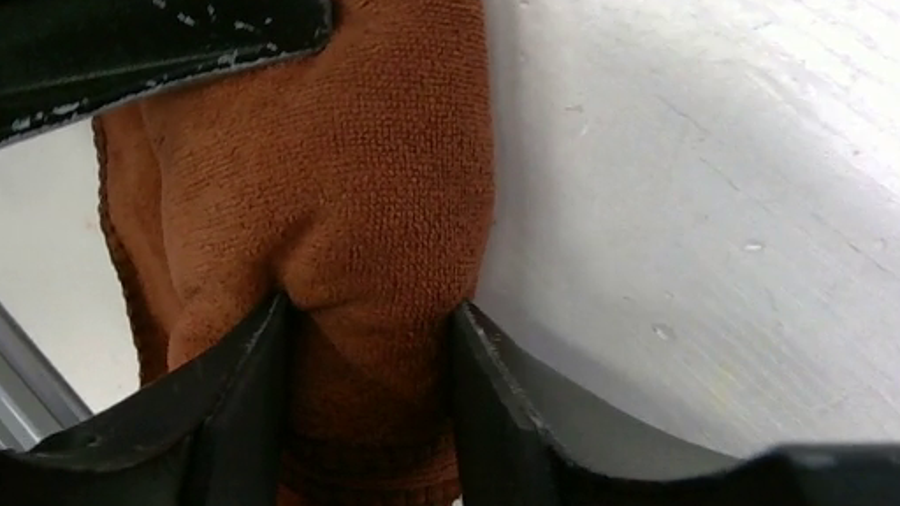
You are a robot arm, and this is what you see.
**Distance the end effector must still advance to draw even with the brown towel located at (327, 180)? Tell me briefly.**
Around 10 millimeters to go.

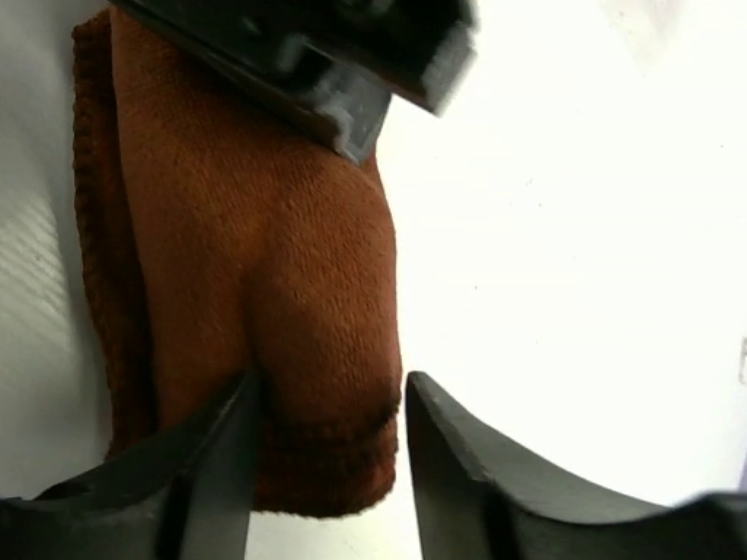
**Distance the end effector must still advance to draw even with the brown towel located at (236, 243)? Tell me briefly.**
Around 14 millimeters to go.

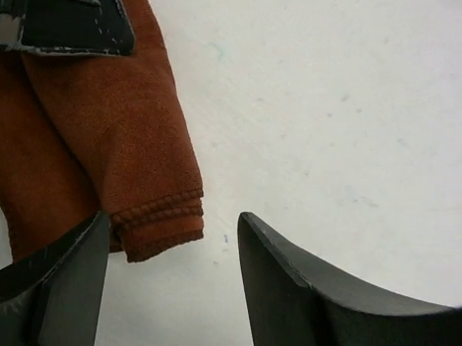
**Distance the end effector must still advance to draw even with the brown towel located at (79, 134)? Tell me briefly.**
Around 51 millimeters to go.

